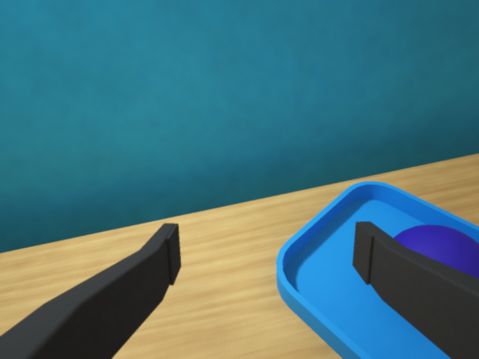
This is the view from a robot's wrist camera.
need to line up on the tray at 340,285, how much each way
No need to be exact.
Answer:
7 centimetres to the right, then 8 centimetres down.
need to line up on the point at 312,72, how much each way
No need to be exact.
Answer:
6 centimetres to the right, then 10 centimetres up.
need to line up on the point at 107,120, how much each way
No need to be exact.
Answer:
15 centimetres to the left, then 5 centimetres up.
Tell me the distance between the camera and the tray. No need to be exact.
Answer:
~23 centimetres.
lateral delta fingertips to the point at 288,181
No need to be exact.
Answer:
5 centimetres to the right.
